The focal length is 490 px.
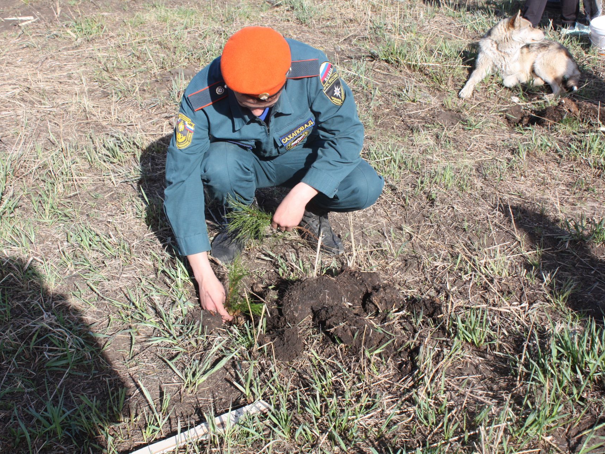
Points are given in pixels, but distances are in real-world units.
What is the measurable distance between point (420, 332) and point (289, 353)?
0.58 metres

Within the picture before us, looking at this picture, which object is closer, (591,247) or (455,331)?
(455,331)

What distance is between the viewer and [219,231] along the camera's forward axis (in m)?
2.74

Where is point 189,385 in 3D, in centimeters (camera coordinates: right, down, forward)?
(-45, 63, 196)

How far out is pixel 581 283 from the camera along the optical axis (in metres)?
2.35

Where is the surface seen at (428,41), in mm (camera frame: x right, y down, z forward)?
(1206, -1777, 4654)

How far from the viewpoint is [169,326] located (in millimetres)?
2176

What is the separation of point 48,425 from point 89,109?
8.17ft

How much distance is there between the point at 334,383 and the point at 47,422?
1.08m

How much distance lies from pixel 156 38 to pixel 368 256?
3.30 metres

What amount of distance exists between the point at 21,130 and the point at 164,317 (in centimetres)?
206

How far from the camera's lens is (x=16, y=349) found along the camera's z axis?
6.84 feet

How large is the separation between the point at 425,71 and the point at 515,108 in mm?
861

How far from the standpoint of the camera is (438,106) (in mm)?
3950

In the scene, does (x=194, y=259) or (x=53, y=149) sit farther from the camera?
(x=53, y=149)

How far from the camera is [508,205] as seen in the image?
2.90m

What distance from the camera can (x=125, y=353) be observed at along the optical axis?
2096 millimetres

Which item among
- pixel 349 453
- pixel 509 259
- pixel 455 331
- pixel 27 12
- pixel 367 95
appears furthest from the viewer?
pixel 27 12

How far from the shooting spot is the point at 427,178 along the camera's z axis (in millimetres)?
3074

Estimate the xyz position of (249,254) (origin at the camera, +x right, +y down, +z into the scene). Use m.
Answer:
(-0.28, 0.15, 2.58)

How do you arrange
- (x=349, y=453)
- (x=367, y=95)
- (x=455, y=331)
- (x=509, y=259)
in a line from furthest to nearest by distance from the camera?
1. (x=367, y=95)
2. (x=509, y=259)
3. (x=455, y=331)
4. (x=349, y=453)

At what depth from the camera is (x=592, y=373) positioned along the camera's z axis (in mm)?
1813

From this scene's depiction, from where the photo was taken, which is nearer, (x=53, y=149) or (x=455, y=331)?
(x=455, y=331)
